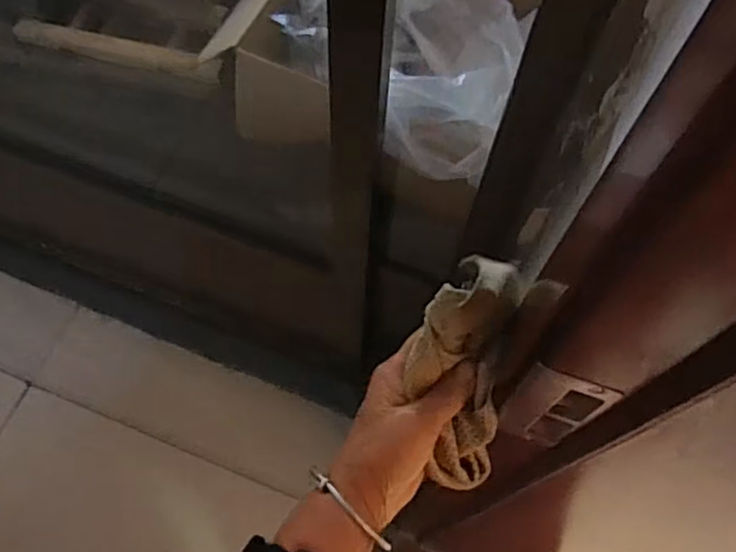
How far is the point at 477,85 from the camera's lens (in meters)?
0.69

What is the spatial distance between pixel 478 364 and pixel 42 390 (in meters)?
1.25

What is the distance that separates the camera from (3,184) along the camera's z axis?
55.58 inches

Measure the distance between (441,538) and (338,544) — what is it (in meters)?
0.94

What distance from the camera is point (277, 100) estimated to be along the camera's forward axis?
0.83 m

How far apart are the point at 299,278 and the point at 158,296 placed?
38.3 cm

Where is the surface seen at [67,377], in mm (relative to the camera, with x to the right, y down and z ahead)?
(-627, 211, 1410)

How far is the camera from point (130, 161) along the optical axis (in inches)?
53.30

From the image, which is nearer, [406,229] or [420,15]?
[420,15]

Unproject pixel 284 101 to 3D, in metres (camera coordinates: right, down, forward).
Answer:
(-0.102, -0.215, 0.830)

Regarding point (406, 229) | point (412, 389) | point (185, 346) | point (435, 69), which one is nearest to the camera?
point (412, 389)

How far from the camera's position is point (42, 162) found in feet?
4.52

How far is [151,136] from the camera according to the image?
1.27m

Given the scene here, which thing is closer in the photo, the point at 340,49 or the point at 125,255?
the point at 340,49

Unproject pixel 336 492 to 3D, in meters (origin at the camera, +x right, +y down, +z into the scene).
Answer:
(-0.018, 0.125, 0.390)

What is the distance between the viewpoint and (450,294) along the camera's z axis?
385 mm

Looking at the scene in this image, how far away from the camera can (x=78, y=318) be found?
1.43 meters

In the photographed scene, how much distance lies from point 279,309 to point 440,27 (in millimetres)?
749

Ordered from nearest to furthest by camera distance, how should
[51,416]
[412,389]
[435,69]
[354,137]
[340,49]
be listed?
[412,389], [340,49], [354,137], [435,69], [51,416]

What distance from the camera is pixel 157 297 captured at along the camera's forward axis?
1.52 metres

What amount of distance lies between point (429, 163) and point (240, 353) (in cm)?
87.5

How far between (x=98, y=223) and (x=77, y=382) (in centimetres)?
34.0
